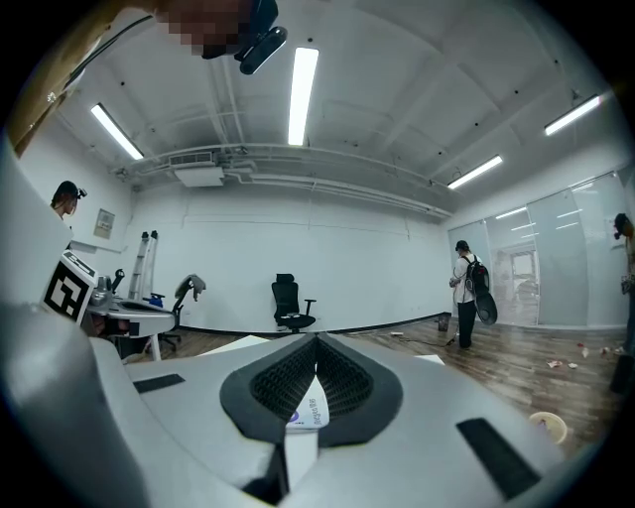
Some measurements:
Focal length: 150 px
Of the two, the spot at x=448, y=296 and the spot at x=444, y=325, which one is farther back?
The spot at x=448, y=296.
the spot at x=406, y=234 further from lens than the spot at x=324, y=261
True or false?
True.
What's the camera depth reading for the spot at x=324, y=214?
Approximately 288 centimetres.
How far away does the spot at x=318, y=293 sit from the point where this was shot?
Approximately 267 centimetres.
What is the direct line distance between the spot at x=376, y=253 and the spot at x=444, y=325?
Approximately 205 centimetres.
what's the real distance the spot at x=448, y=296 to the spot at x=318, y=293
Approximately 373 centimetres.
distance from the spot at x=324, y=214 to the spot at x=324, y=261?
Approximately 92 centimetres.
I need to know if the spot at x=376, y=253 is closer than 400 centimetres to the camera. True or false?
True.
